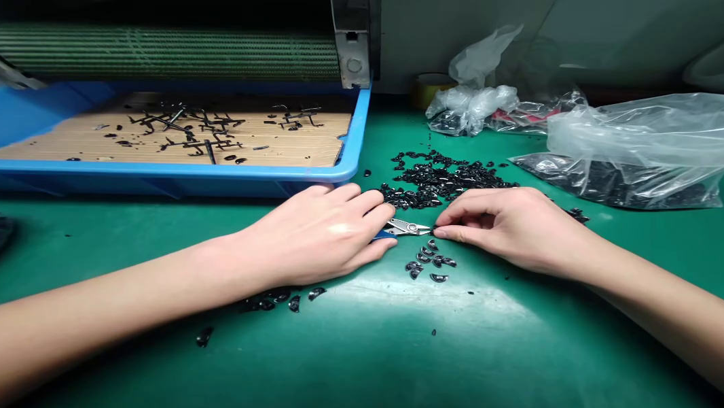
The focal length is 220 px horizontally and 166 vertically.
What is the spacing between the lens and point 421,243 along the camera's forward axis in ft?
0.725

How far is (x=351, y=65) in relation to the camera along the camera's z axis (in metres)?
0.287

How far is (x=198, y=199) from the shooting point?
0.921ft

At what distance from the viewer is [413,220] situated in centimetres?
24.4

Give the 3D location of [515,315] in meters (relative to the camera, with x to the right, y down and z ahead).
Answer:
(0.127, 0.122, 0.174)

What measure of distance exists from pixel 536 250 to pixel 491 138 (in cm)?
29.9

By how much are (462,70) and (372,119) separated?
19.1cm

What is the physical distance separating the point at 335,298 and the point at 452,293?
103 mm

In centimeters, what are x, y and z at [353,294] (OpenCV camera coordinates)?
(-0.7, 10.4, 19.3)

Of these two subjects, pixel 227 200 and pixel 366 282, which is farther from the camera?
pixel 227 200

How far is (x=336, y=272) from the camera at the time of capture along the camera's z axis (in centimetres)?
17.7

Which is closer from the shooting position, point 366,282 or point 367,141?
point 366,282

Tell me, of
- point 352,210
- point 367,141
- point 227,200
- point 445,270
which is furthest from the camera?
point 367,141

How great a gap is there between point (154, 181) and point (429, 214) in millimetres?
314

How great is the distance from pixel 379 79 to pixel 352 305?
545mm

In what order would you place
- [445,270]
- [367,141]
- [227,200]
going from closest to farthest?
[445,270] < [227,200] < [367,141]

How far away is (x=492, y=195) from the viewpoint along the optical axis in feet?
0.580

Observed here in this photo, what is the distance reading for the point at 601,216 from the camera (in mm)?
251

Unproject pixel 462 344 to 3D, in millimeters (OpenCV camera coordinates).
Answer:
(77, 141, 163)

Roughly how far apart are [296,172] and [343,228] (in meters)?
0.083

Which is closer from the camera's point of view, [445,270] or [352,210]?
[352,210]

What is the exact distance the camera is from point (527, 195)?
0.158m

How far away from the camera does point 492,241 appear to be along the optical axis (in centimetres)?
17.7
